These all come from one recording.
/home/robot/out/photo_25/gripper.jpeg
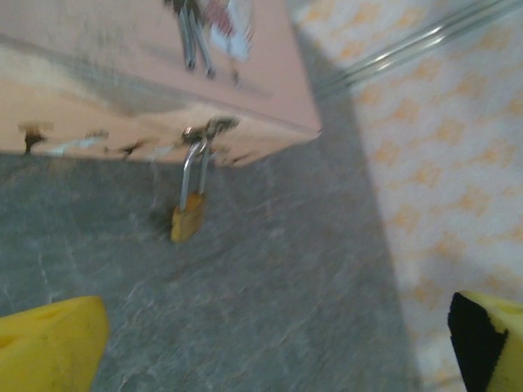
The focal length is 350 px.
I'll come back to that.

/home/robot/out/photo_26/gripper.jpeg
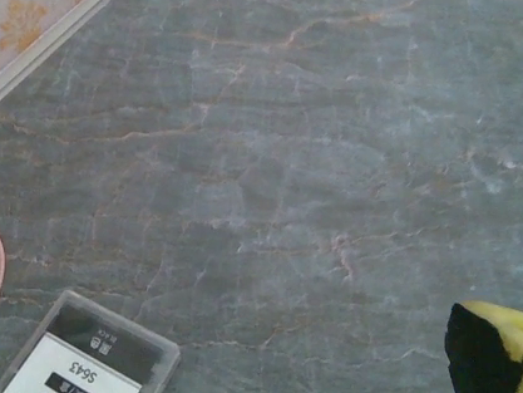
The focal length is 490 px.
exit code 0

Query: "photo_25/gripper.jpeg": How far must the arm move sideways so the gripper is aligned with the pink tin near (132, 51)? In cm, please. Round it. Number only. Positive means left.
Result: 6
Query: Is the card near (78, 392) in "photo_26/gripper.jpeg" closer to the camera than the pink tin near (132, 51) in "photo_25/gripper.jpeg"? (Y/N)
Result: N
